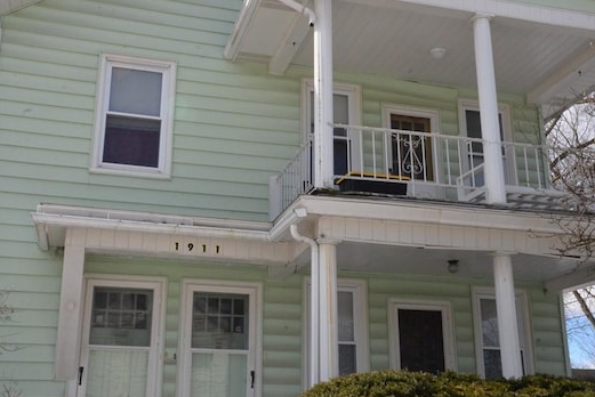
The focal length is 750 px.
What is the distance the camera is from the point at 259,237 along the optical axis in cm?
859

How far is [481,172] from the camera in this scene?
36.7 feet

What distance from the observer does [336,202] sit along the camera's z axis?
24.8 feet

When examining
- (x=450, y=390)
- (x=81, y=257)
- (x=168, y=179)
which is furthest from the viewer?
(x=168, y=179)

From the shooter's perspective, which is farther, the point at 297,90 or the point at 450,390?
the point at 297,90

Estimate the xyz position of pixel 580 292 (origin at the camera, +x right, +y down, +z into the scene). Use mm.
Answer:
(8347, 2776, 21979)

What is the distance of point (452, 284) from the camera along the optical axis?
1040cm

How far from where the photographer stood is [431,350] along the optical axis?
10.2 metres

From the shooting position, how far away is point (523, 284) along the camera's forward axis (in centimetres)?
1066

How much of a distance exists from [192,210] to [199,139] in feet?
3.27

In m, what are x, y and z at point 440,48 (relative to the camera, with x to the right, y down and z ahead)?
(1.93, -2.03, 10.09)

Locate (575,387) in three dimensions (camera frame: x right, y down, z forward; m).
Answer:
(2.62, 1.79, 7.05)

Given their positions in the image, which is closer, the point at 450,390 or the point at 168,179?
the point at 450,390

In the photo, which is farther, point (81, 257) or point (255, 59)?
point (255, 59)

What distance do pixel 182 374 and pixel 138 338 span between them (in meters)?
0.69

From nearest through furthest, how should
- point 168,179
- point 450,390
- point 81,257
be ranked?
point 450,390
point 81,257
point 168,179

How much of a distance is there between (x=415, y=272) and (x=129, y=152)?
4035 millimetres

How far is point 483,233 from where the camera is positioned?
8233 millimetres

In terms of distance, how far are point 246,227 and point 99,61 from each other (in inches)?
125

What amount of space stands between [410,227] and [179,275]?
311 centimetres

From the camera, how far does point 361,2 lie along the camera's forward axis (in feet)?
28.7

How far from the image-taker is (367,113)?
1076cm

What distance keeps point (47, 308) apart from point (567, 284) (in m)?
6.78
